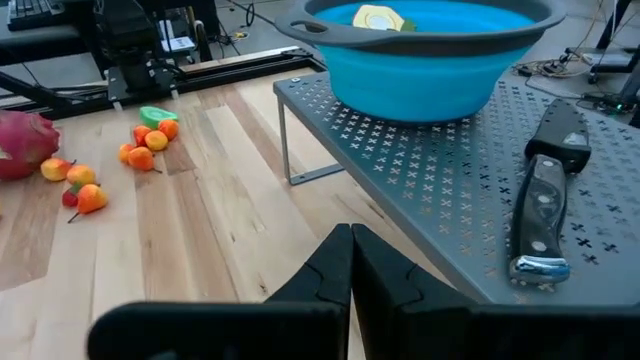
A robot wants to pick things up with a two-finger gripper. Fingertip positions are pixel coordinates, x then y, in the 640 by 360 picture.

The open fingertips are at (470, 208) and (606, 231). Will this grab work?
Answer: Yes

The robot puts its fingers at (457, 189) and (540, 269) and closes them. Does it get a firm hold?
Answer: No

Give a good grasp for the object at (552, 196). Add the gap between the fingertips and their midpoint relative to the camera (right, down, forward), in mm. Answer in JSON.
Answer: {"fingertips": [[491, 202], [584, 226]], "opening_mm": 45, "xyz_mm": [118, 18, 176]}

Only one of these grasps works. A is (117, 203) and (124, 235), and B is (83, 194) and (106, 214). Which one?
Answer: B

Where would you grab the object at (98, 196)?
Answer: [[72, 210], [114, 197]]

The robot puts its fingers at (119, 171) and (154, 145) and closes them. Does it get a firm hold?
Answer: No

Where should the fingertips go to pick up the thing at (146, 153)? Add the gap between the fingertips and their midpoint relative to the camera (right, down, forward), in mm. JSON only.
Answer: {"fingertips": [[114, 156], [159, 166]], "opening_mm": 85, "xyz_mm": [-270, -29, 470]}

